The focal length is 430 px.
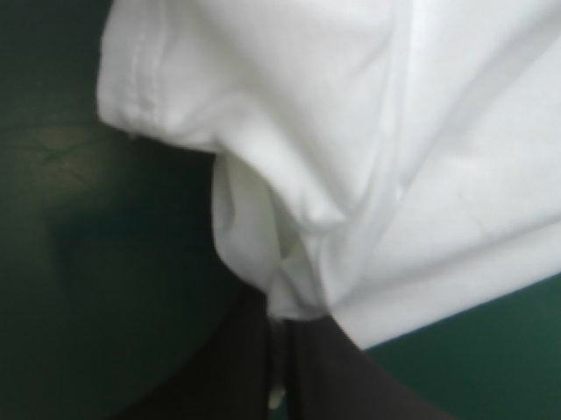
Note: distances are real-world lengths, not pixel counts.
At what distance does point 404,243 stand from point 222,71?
0.068m

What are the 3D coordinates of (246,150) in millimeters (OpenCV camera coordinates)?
(-6, -7, 80)

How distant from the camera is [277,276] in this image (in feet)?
0.325

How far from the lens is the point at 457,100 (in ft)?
0.358

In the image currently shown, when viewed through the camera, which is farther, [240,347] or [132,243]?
[132,243]

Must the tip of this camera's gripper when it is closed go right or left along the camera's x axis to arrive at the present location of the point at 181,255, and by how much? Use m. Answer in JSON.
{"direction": "left", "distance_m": 0.027}

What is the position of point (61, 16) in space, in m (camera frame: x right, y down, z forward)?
(-0.046, -0.037, 0.094)

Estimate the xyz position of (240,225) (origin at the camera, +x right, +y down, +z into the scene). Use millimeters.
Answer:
(-8, 8, 99)

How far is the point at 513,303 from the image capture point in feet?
0.421

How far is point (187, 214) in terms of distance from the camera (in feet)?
0.361

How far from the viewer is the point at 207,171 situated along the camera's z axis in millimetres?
107

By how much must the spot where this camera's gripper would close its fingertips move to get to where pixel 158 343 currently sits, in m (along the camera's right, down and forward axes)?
(-0.035, 0.012, 0.001)

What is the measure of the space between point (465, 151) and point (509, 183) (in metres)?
0.015

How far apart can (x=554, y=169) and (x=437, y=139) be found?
0.034 metres

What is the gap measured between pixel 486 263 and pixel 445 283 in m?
0.013

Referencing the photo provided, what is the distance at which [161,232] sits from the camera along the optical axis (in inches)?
4.37

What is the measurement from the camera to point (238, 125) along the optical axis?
0.257ft

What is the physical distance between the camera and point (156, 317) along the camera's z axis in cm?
11.9

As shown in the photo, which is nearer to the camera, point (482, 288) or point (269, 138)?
point (269, 138)

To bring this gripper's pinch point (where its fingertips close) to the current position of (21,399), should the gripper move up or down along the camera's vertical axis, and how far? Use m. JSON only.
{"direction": "down", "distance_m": 0.028}

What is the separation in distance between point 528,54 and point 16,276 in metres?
0.142

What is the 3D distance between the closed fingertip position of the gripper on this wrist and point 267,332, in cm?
3.0

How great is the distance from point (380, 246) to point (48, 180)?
8.4 centimetres

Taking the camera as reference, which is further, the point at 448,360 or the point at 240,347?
the point at 448,360

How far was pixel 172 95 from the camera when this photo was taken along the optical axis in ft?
0.253
